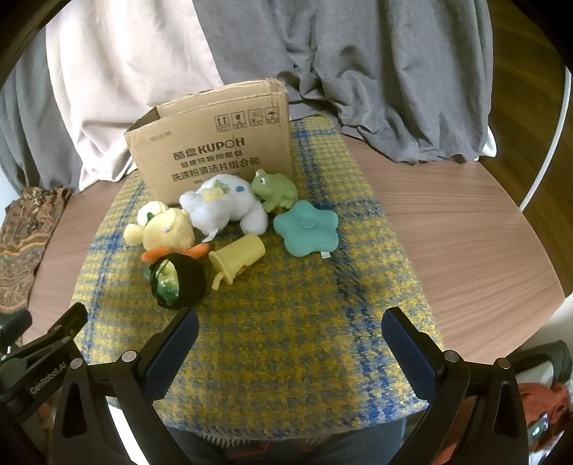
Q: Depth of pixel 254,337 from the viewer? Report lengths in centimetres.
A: 20.4 centimetres
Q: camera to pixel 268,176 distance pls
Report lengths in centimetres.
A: 26.1 centimetres
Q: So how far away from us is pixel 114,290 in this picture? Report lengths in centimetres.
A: 24.1 centimetres
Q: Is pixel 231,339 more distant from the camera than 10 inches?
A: no
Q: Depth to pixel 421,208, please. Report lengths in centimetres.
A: 30.9 centimetres
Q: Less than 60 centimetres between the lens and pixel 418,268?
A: yes
